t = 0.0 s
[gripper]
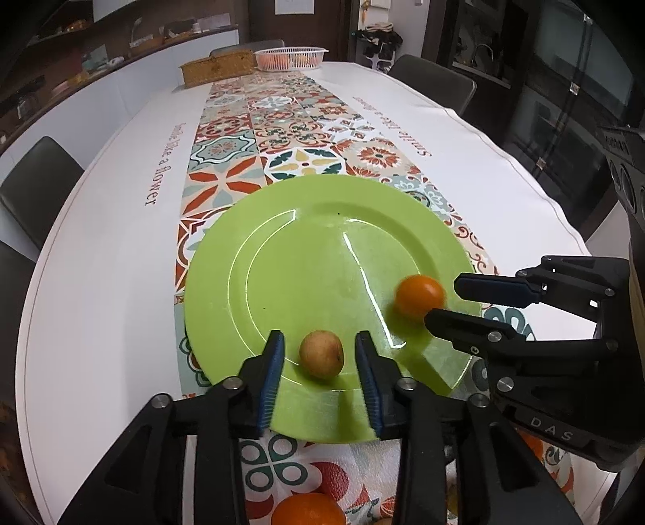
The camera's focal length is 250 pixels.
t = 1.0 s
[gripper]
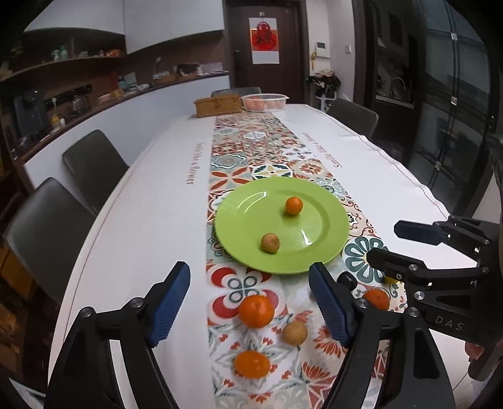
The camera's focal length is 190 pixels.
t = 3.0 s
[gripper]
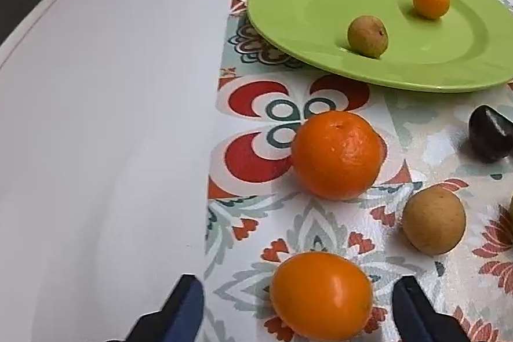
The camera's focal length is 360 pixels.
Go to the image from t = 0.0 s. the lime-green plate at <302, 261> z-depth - 191 mm
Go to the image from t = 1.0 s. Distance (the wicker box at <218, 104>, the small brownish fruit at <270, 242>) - 943 mm
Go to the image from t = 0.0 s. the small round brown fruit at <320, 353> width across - 25 mm
